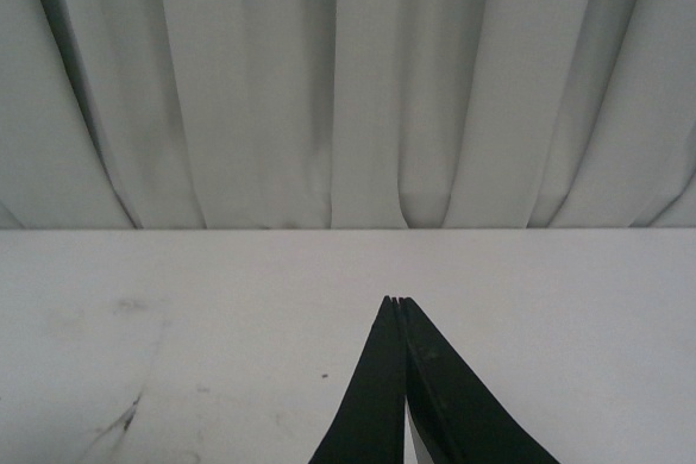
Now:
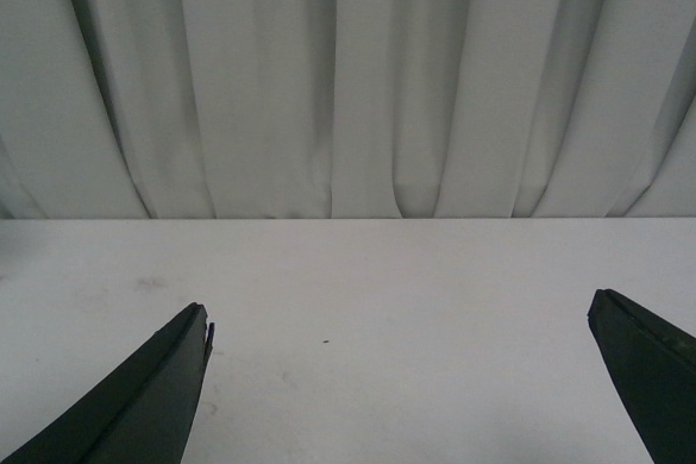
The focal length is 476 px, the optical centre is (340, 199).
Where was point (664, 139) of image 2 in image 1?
out of view
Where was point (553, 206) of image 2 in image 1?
[574, 216]
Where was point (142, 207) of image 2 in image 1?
[125, 216]
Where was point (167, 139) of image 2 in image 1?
[149, 145]
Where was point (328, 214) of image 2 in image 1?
[328, 224]
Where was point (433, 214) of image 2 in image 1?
[442, 225]
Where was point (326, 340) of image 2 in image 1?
[325, 375]
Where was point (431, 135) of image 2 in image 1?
[441, 140]
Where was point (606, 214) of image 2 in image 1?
[630, 224]
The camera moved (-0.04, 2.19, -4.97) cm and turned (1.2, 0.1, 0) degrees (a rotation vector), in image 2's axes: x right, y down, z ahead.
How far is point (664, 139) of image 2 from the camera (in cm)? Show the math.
Match in image 1: out of view, so can't triangulate
Depth by eye ≈ 51.7 cm
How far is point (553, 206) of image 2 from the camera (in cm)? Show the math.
Match in image 1: (574, 216)
Lens distortion: small
With the camera's turn undone = (574, 216) rotated by (-1.2, -0.1, 0) degrees = (573, 226)
Disparity in x = 573 - 553 = 20 px
Pixels from centre = 573 - 340 = 233 px
Depth = (focal length × move right - pixels from centre × move ahead) / disparity = (476 × (-0.04) - 233 × (-4.97)) / 20 = (-19.04 - (-1158.01)) / 20 = 1138.97 / 20 = 56.9 cm
